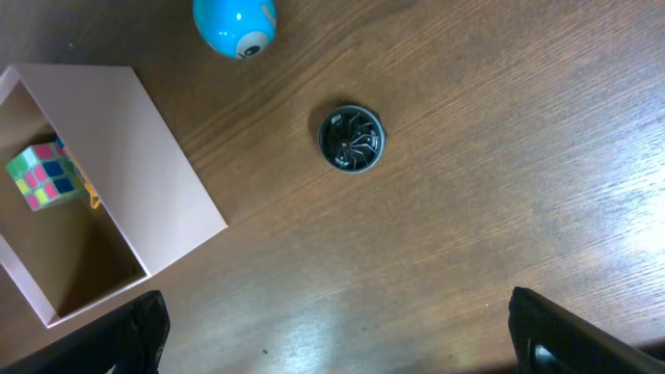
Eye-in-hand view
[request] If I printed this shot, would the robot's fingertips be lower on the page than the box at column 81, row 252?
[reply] Yes.
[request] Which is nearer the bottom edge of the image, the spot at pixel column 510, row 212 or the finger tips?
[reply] The finger tips are closer to the bottom edge than the spot at pixel column 510, row 212.
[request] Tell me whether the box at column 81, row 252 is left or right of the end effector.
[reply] The answer is left.
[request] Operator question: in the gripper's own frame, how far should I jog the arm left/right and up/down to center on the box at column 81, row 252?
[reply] It's 0.293 meters to the left and 0.163 meters down.
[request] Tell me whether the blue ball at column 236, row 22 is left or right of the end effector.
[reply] The answer is left.
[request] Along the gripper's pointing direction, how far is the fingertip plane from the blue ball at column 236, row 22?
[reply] It's 0.185 meters.
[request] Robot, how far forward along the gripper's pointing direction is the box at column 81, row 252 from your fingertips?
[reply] 0.250 meters or so.
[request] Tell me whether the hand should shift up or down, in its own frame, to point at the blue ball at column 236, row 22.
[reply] Move the gripper up.
